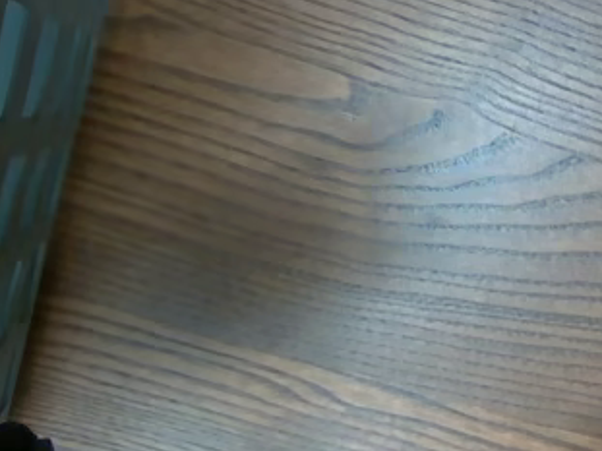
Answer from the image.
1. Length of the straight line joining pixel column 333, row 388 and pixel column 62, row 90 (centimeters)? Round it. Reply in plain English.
Pixel column 62, row 90 lies at a distance from pixel column 333, row 388 of about 16 cm.
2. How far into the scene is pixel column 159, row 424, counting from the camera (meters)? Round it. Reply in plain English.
The camera is separated from pixel column 159, row 424 by 0.28 m.
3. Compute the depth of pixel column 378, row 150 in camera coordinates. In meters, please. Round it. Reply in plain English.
Pixel column 378, row 150 has a depth from the camera of 0.26 m.
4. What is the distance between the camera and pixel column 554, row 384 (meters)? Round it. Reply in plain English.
From where the picture was taken, pixel column 554, row 384 is about 0.28 m away.
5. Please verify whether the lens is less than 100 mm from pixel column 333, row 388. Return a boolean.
false
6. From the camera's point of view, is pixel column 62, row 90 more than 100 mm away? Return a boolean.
true
